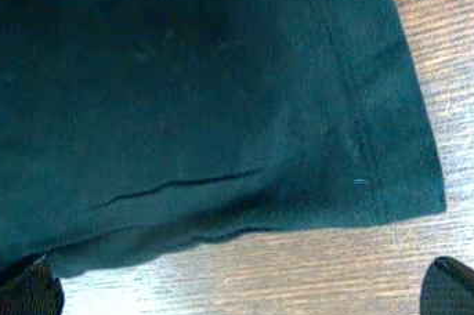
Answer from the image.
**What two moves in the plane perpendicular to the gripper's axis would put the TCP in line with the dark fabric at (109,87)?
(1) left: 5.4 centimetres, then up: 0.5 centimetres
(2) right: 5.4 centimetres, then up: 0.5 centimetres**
1

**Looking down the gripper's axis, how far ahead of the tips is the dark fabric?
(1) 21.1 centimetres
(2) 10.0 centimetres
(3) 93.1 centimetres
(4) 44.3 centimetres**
2

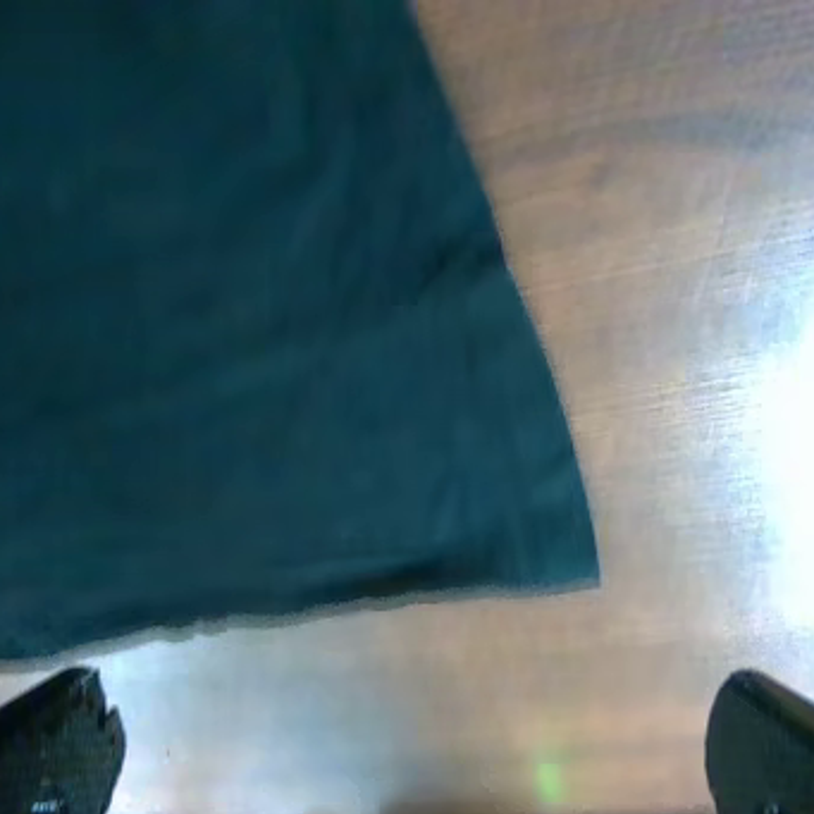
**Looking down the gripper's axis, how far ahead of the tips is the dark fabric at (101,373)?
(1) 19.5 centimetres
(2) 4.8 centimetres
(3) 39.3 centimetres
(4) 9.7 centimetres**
1

